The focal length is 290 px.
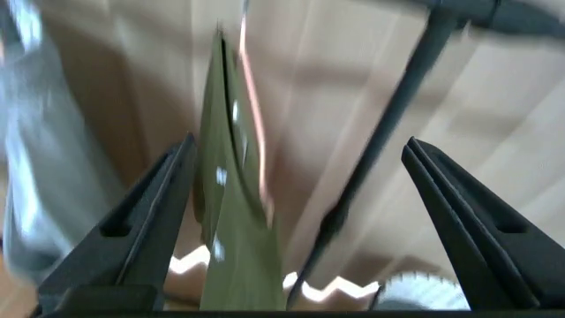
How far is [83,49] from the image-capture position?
1.565 ft

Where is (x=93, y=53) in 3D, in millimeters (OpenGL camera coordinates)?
(-320, 184, -482)

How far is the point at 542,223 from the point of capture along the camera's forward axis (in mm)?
767

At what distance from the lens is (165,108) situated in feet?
1.83

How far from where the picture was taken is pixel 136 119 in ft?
1.88

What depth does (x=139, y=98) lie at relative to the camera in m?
0.54

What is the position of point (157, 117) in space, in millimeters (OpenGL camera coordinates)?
(-247, 87, -571)

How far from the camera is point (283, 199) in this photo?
0.76 m

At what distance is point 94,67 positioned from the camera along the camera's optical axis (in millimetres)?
496

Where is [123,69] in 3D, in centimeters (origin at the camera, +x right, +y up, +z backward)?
(-27.8, 16.3, -50.1)

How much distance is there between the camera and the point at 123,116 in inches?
22.34

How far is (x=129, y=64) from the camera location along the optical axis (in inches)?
19.69
